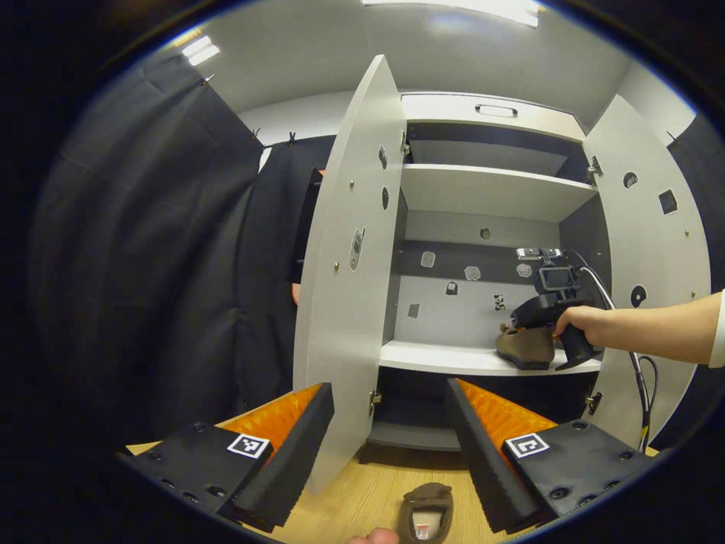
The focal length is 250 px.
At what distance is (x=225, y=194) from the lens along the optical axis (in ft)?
2.926

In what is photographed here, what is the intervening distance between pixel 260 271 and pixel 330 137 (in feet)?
2.815

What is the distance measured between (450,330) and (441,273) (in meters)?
0.207

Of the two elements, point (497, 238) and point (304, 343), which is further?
point (497, 238)

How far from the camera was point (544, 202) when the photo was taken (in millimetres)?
505

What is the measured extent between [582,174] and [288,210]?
45.36 inches

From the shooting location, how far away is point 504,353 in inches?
15.54

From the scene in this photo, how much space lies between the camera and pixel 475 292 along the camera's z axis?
694mm

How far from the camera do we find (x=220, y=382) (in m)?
0.831

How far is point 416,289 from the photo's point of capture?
2.460 feet

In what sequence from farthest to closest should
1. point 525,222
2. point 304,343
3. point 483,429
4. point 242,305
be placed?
point 242,305 → point 525,222 → point 304,343 → point 483,429

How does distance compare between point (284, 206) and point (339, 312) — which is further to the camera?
point (284, 206)

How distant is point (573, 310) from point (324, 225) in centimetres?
33.6

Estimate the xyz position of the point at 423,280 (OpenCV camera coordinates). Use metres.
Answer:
(0.189, 0.029, 0.746)

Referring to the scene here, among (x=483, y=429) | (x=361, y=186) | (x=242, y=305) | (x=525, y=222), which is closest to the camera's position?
(x=483, y=429)

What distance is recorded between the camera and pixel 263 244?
1066mm

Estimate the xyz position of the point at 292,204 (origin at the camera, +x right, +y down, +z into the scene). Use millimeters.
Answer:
(-335, -360, 1085)

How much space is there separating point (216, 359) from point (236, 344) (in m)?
0.142

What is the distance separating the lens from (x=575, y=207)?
0.459 meters

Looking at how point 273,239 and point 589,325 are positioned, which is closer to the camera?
point 589,325

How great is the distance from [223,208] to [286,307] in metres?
0.575

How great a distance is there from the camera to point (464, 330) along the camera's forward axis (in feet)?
2.268

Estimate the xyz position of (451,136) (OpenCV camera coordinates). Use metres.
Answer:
(0.244, -0.443, 0.564)
